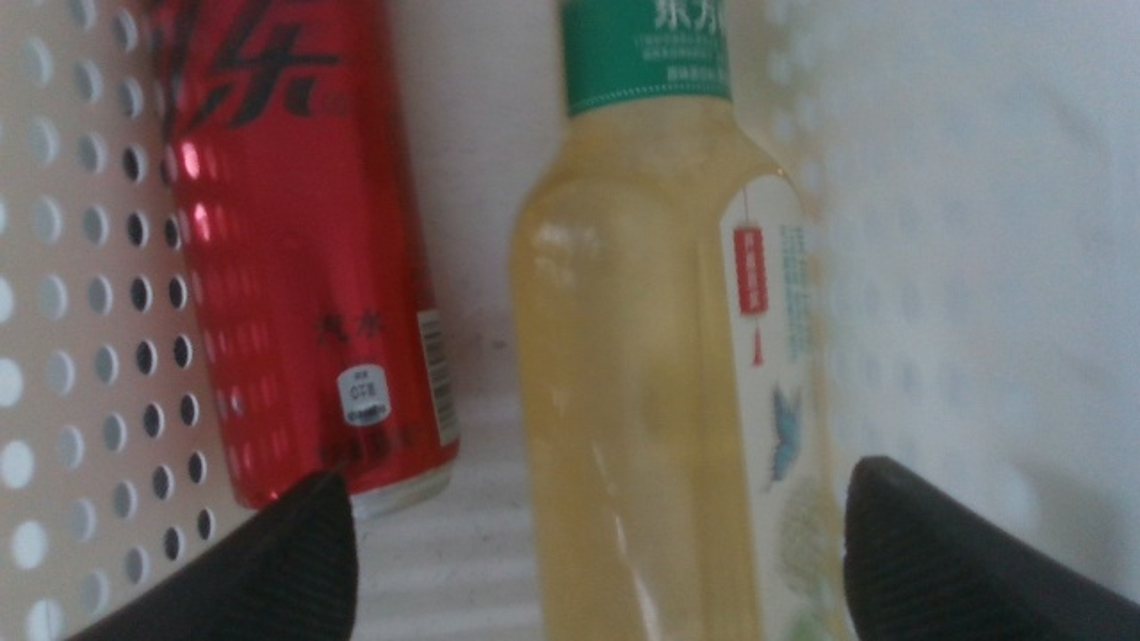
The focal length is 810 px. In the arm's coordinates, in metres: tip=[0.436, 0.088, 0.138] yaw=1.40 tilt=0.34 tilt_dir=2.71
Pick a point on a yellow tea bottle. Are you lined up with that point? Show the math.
Yellow tea bottle: at (659, 357)
Spot straight below the gripper: (572, 464)
Offset right in the picture ≈ 0.017 m
Offset up in the picture ≈ 0.022 m
Picture right, in the arm's axes = (cos(yaw), sin(yaw)) = (cos(1.40), sin(1.40)) = (0.170, 0.985)
Picture up, in the arm's axes = (-sin(yaw), cos(yaw)) = (-0.985, 0.170)
Move = offset right × picture right + offset up × picture up = 0.017 × (0.170, 0.985) + 0.022 × (-0.985, 0.170) = (-0.019, 0.020) m
New position = tip + move = (0.436, 0.088) + (-0.019, 0.020) = (0.417, 0.108) m
Length of the move = √((-0.019)² + 0.020²) = 0.028 m
Lined up (within 0.02 m)? 0.028 ≥ 0.02, so no
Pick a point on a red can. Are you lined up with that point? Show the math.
Red can: at (305, 250)
Spot straight below the gripper: (572, 464)
Offset right in the picture ≈ -0.055 m
Offset up in the picture ≈ 0.046 m
Picture right, in the arm's axes = (cos(yaw), sin(yaw)) = (cos(1.40), sin(1.40)) = (0.170, 0.985)
Picture up, in the arm's axes = (-sin(yaw), cos(yaw)) = (-0.985, 0.170)
Move = offset right × picture right + offset up × picture up = -0.055 × (0.170, 0.985) + 0.046 × (-0.985, 0.170) = (-0.055, -0.046) m
New position = tip + move = (0.436, 0.088) + (-0.055, -0.046) = (0.381, 0.042) m
Length of the move = √((-0.055)² + (-0.046)²) = 0.072 m
Lined up (within 0.02 m)? 0.072 ≥ 0.02, so no
